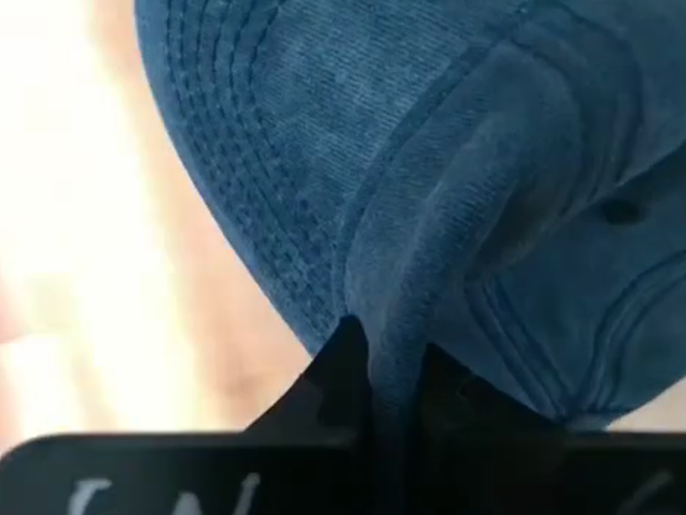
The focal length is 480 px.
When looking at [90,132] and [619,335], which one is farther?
[90,132]

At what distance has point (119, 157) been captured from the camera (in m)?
0.21

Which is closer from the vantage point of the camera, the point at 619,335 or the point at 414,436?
the point at 414,436

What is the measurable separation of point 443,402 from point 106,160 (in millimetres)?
203

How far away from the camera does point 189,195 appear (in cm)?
20.5

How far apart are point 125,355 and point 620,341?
0.21m

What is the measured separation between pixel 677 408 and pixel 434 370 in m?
0.14

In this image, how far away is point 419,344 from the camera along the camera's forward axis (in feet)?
0.28

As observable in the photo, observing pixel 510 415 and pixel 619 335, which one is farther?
pixel 619 335

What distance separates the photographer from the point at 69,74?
21.5 cm

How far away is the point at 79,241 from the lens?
0.733 feet

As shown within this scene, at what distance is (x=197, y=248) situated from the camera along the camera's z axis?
20.7cm

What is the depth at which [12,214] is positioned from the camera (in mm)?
233

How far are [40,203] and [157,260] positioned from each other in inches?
2.81

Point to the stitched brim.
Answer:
(244, 153)

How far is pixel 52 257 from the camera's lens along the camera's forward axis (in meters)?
0.23

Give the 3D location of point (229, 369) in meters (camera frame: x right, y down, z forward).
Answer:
(-0.050, 0.049, 0.209)

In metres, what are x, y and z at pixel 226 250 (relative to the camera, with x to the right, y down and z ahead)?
(-0.050, -0.003, 0.204)
